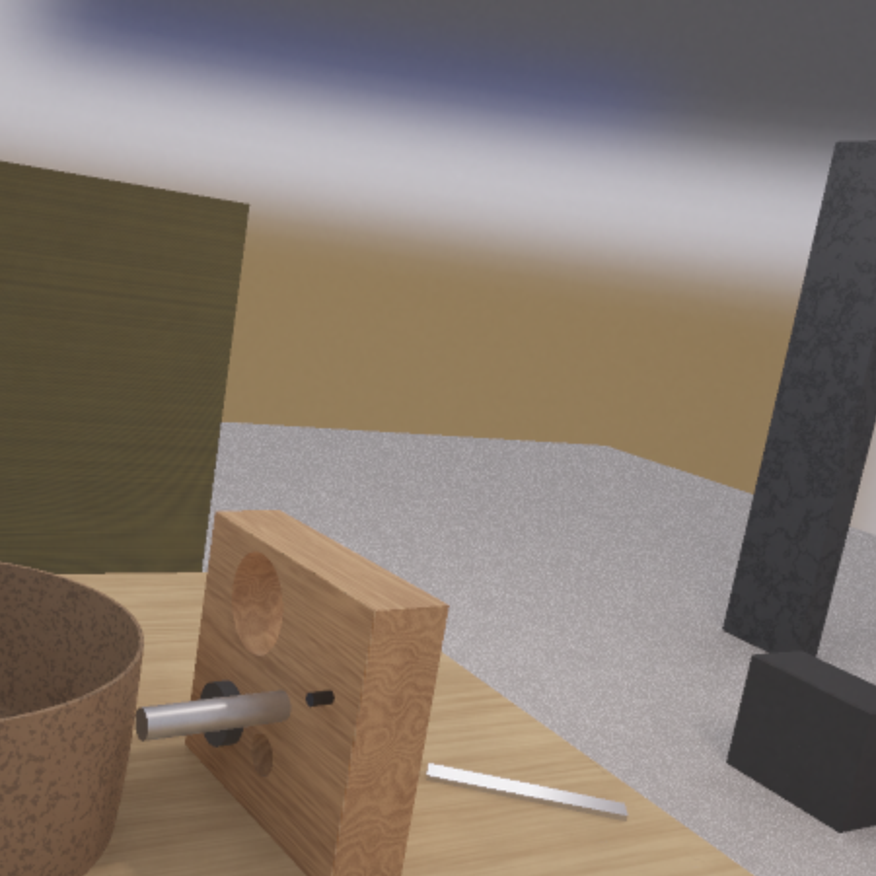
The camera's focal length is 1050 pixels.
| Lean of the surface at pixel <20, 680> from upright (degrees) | 3 deg |
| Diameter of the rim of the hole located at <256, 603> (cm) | 4.5 cm |
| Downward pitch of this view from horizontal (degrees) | 9 deg |
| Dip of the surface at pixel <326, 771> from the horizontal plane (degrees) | 90 deg |
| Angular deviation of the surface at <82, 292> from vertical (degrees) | 0 deg |
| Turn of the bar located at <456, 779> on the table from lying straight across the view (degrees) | 3 deg |
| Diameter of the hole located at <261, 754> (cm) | 1.9 cm |
